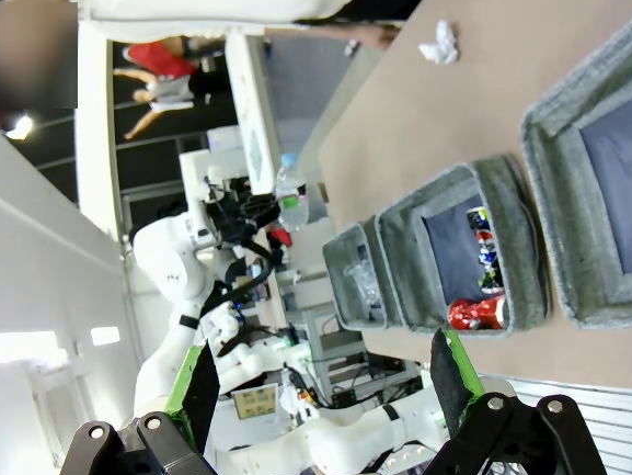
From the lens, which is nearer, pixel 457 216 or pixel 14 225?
pixel 457 216

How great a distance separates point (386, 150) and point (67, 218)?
4.146 metres

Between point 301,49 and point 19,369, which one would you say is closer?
point 19,369

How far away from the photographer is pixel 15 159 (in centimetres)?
275.0

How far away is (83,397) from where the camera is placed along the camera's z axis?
297.7 cm

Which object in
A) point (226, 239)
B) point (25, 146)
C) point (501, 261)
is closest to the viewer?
point (501, 261)

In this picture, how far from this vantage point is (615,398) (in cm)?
46.7

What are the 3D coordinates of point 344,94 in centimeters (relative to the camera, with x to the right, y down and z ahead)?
(21.5, -106.9, 288.2)

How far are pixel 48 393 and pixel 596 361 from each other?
3.235 m

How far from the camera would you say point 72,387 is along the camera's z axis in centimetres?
282.6

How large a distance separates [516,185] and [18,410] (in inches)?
112.20

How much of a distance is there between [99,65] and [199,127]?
1860 mm

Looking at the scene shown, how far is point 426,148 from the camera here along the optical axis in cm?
65.0

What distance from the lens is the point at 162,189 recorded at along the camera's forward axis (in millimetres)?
5655

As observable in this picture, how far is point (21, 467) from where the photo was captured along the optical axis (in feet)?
5.395

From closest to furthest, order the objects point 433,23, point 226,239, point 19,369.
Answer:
point 433,23 → point 226,239 → point 19,369

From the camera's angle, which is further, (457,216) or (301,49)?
(301,49)

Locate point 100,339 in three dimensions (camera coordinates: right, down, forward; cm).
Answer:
(-236.2, 111.4, 385.9)

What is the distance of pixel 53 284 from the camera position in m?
3.071

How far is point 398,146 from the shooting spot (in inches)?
29.01

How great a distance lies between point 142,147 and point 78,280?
2.523 metres

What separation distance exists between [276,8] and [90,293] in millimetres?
4269

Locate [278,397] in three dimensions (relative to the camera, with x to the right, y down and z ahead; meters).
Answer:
(-0.297, 1.283, 3.039)
